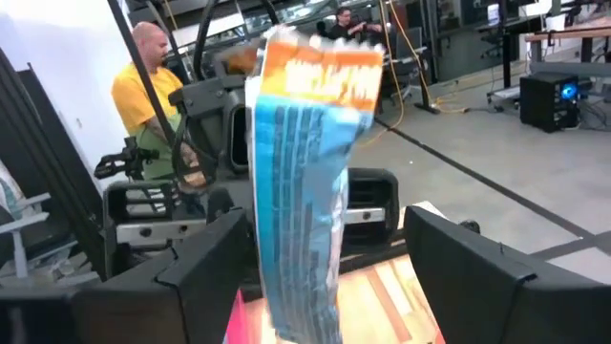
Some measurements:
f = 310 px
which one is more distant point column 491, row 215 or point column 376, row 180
point column 491, row 215
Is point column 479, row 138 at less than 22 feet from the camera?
yes
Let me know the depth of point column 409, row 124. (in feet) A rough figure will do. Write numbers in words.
fourteen feet
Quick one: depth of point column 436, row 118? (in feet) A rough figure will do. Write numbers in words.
thirteen feet
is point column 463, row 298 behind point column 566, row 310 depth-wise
yes
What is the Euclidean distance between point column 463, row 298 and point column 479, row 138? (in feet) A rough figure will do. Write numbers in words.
twelve feet
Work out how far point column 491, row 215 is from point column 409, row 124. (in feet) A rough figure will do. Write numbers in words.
eight feet
